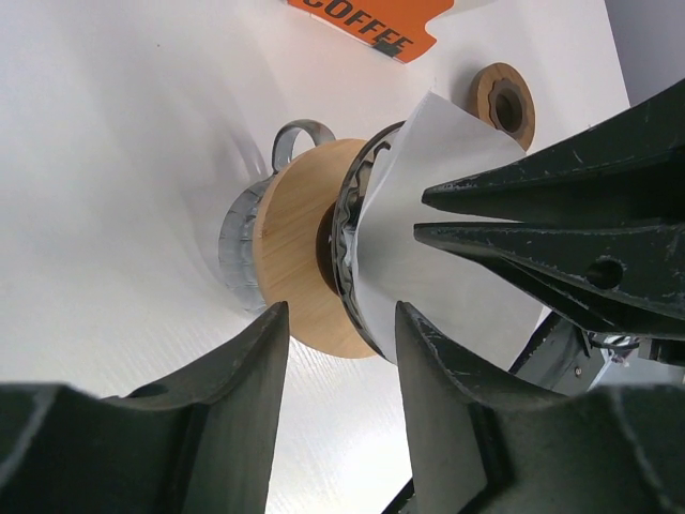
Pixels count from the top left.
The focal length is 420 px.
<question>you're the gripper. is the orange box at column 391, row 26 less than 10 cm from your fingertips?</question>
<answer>no</answer>
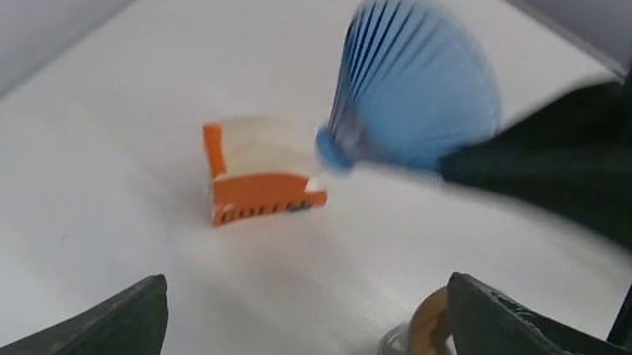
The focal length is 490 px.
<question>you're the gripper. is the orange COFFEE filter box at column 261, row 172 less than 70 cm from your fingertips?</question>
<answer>yes</answer>
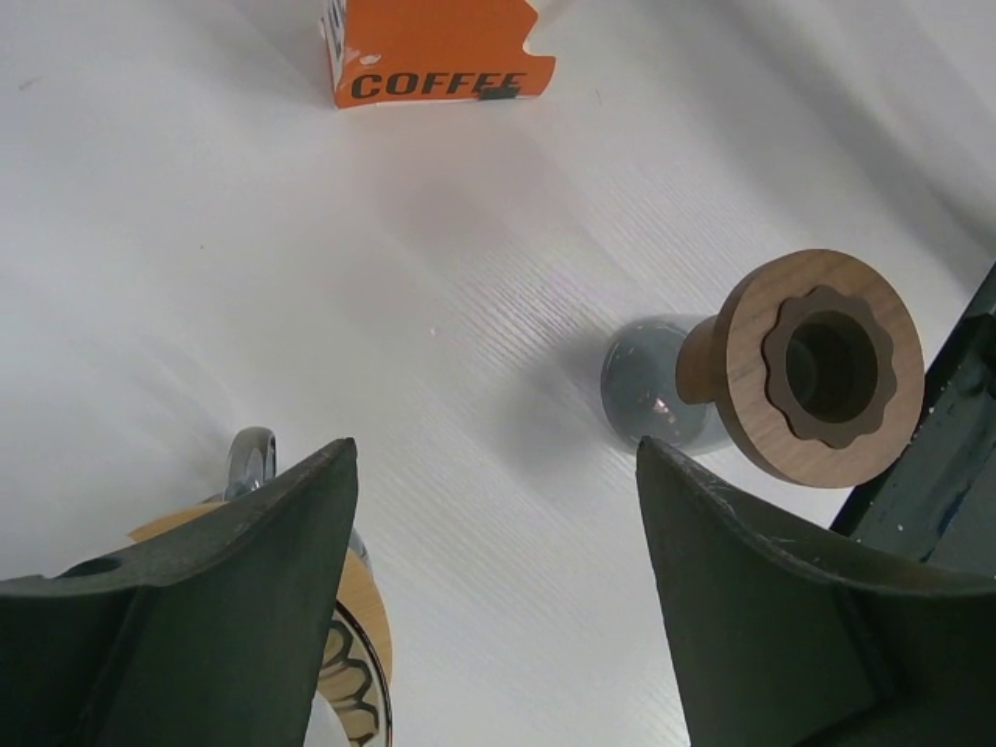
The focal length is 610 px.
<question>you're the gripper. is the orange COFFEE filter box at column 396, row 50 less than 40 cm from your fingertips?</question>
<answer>yes</answer>
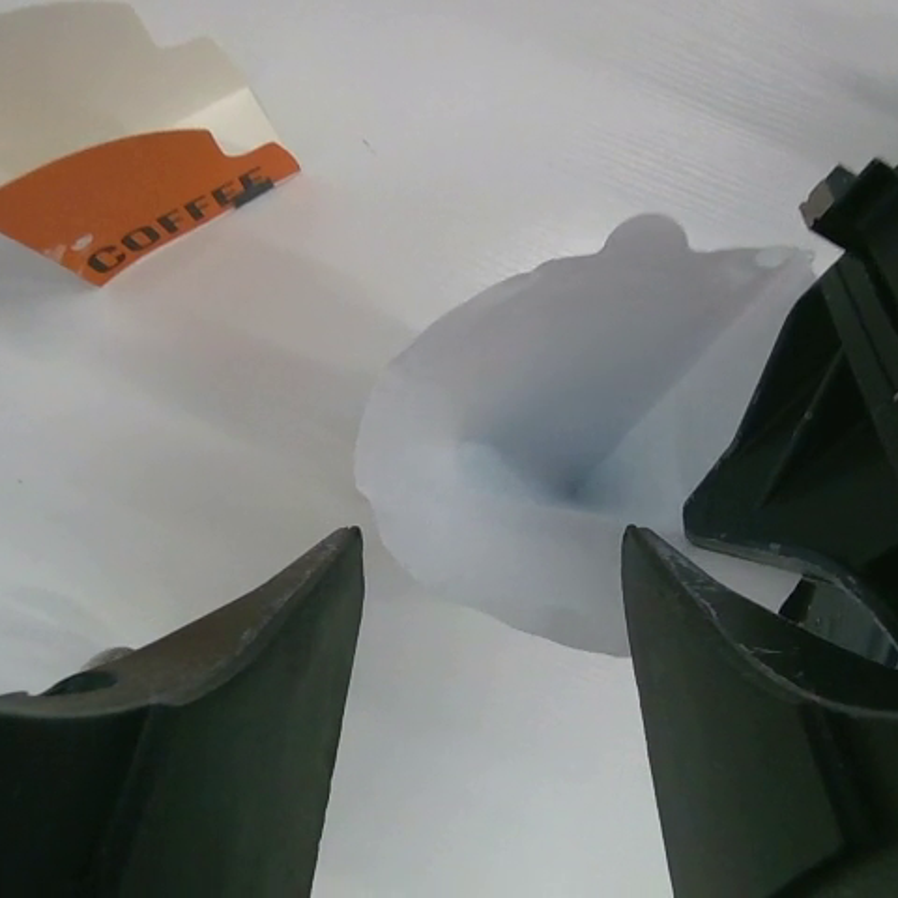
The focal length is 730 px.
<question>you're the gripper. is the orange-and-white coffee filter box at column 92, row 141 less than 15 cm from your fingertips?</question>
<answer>no</answer>
